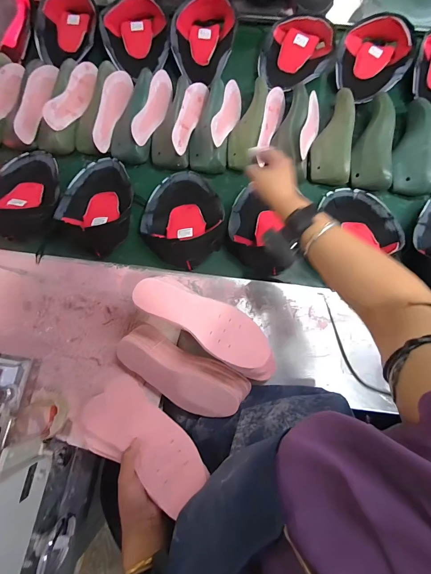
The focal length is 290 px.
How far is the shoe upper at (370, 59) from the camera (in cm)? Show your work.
Endpoints: (369, 16), (369, 101)
Real size: about 22.1 cm
Size in the image = 101 - 16 = 85 px
Depth = focal length * real size / size in the image = 290 * 22.1 / 85 = 75.4 cm
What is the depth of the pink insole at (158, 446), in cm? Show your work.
Endpoints: (92, 398), (200, 489)
Real size: about 22.6 cm
Size in the image = sqrt((200 - 92)^2 + (489 - 398)^2) = 141 px
Depth = focal length * real size / size in the image = 290 * 22.6 / 141 = 46.5 cm
